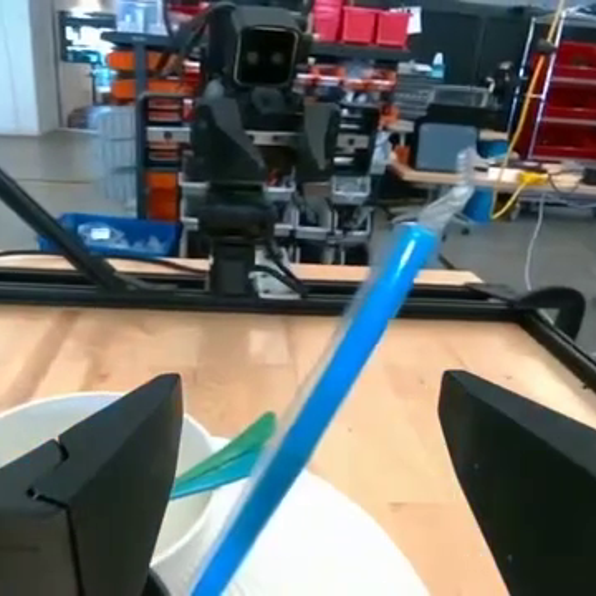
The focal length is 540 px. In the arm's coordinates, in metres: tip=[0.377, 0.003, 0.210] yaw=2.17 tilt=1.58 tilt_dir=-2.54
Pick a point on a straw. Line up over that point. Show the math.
Straw: at (338, 381)
Going straight down, the gripper lands: below the picture
Error right in the picture ≈ 0.005 m
Error up in the picture ≈ -0.008 m (as if seen from straight overhead; perspective puts the point's pixel above the landing spot)
Picture right, in the arm's axes = (cos(yaw), sin(yaw)) = (cos(2.17), sin(2.17)) = (-0.564, 0.826)
Picture up, in the arm's axes = (-sin(yaw), cos(yaw)) = (-0.826, -0.564)
Move = error right × picture right + error up × picture up = 0.005 × (-0.564, 0.826) + (-0.008) × (-0.826, -0.564) = (0.004, 0.009) m
New position = tip + move = (0.377, 0.003) + (0.004, 0.009) = (0.381, 0.012) m
Length of the move = √(0.004² + 0.009²) = 0.010 m
Lined up before the move (within 0.02 m)? 0.010 < 0.02, so yes
